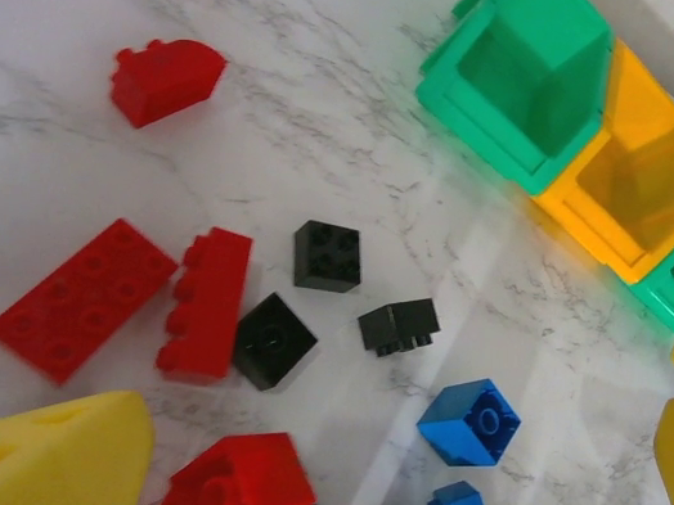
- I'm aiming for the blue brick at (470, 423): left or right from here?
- right
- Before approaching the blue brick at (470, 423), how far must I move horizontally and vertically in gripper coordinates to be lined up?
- 3.4 cm to the right / 12.9 cm down
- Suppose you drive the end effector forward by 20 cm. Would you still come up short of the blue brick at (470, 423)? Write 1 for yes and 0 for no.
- 0
